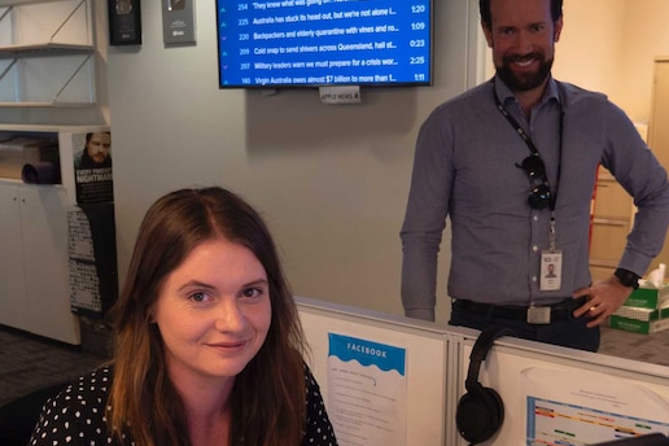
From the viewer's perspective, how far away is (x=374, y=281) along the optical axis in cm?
382

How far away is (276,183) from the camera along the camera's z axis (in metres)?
4.19

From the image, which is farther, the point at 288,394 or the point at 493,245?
the point at 493,245

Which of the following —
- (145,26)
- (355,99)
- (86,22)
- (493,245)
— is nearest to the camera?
(493,245)

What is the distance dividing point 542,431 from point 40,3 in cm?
584

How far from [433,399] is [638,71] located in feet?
18.3

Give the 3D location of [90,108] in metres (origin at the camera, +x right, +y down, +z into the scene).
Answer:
(-1.69, -0.80, 5.91)

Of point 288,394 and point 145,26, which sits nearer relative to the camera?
point 288,394

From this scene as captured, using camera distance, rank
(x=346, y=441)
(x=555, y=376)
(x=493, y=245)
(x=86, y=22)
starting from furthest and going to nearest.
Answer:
(x=86, y=22), (x=493, y=245), (x=346, y=441), (x=555, y=376)

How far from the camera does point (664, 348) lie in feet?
15.6

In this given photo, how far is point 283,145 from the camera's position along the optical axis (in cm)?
411

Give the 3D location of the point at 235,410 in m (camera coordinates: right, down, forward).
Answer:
(-0.15, 0.29, 1.30)

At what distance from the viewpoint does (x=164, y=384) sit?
4.11 ft

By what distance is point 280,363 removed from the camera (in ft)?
4.34

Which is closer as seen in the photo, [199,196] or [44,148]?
[199,196]

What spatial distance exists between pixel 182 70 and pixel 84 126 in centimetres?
110

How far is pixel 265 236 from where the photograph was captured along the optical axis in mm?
1310

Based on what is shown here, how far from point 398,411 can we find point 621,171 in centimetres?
114

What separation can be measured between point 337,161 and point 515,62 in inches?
72.8

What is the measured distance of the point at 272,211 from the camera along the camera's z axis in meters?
4.24

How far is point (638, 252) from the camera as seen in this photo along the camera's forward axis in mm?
2245

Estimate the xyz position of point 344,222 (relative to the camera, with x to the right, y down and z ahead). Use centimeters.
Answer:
(5, 0, 390)

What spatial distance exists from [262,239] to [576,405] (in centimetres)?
55
